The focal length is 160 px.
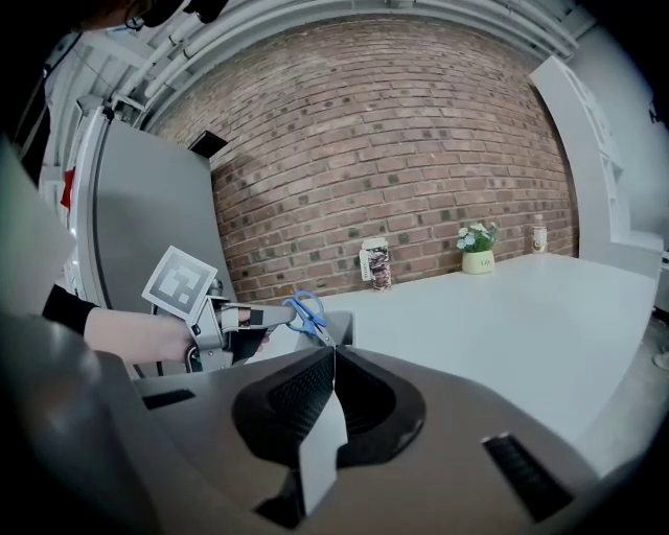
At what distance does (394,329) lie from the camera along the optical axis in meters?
0.322

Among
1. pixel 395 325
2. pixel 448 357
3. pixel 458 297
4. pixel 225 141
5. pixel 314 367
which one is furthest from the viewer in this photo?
pixel 225 141

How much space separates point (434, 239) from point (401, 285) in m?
0.224

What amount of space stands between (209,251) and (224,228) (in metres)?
0.182

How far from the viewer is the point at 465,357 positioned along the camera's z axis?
18.6cm

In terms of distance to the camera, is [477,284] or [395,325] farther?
[477,284]

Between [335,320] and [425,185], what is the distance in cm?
59.3

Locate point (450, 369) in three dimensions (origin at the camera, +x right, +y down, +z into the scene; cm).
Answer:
(16.9, 14.9, 17.9)

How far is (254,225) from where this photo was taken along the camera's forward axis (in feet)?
2.110

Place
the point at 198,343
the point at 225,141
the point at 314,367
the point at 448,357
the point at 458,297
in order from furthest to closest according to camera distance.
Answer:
the point at 225,141, the point at 458,297, the point at 448,357, the point at 198,343, the point at 314,367

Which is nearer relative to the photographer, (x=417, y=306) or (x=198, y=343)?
(x=198, y=343)

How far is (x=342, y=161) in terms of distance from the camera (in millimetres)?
543

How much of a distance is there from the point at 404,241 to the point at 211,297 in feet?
1.967

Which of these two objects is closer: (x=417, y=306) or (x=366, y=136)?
(x=417, y=306)

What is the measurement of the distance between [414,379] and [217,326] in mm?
181

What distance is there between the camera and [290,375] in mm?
66

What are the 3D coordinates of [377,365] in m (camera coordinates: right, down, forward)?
(0.023, 0.053, 0.077)

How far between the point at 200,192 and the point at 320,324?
0.717 metres

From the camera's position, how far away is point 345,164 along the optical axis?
0.543 metres

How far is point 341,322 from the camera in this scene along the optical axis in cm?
26.2

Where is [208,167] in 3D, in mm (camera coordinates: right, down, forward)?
(-583, -466, 536)

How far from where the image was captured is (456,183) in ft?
1.614

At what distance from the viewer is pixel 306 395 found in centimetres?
7.3
